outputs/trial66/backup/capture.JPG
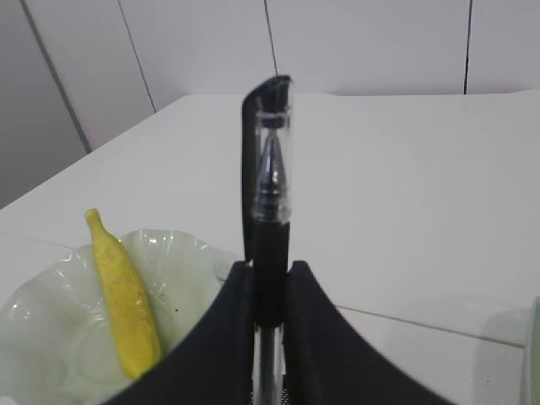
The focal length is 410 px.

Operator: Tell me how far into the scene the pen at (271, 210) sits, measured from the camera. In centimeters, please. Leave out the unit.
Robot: 10.3
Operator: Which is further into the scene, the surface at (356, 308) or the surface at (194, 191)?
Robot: surface at (194, 191)
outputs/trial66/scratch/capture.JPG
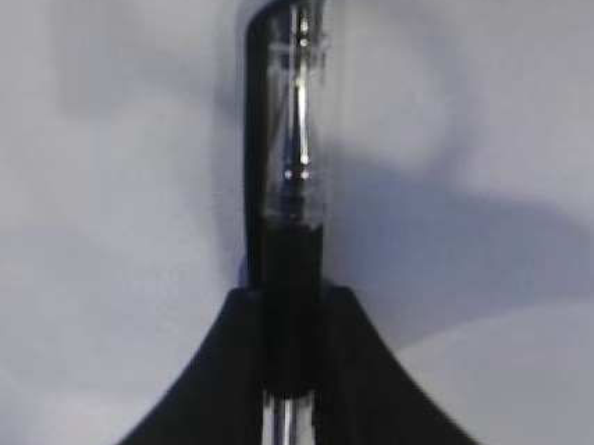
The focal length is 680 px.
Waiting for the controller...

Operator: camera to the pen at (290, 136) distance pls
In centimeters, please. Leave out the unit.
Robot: 10.4
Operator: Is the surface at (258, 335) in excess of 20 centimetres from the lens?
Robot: no
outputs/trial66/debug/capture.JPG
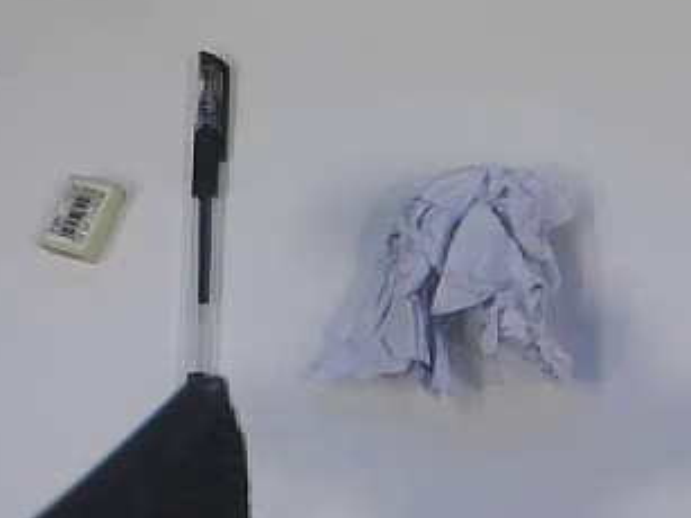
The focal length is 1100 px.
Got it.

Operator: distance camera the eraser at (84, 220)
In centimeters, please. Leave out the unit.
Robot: 46.6
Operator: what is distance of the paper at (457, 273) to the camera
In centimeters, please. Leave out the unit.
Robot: 38.5
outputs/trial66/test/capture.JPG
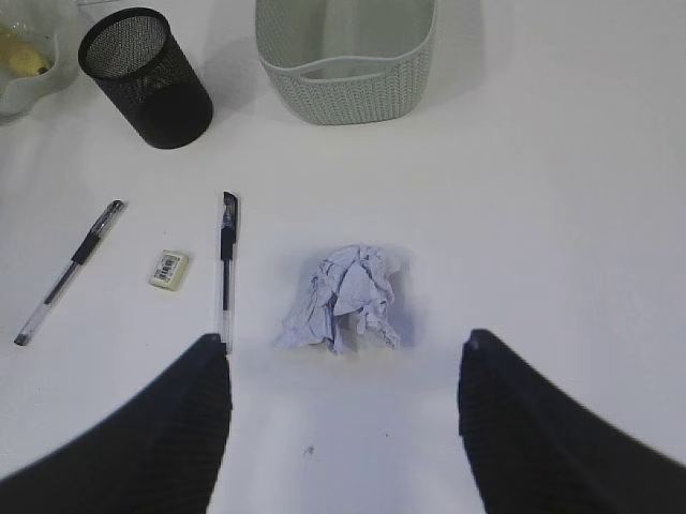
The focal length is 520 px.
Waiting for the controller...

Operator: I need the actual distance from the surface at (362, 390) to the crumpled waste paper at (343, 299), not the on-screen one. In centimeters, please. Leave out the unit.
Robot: 7.1
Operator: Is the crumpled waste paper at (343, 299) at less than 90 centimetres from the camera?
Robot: yes
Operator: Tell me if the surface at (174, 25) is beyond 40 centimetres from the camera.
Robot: yes
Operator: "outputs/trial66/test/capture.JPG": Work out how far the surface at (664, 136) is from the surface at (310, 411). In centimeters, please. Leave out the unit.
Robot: 36.3
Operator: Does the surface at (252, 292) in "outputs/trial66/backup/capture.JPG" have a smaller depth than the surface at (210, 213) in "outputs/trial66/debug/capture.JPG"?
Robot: yes
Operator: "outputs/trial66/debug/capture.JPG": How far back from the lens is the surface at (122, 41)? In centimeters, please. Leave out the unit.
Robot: 50.7
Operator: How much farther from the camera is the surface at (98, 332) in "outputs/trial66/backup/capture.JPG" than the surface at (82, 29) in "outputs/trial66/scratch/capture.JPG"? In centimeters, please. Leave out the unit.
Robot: 31.9
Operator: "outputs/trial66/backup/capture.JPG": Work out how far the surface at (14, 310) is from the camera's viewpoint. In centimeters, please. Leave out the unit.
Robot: 40.9
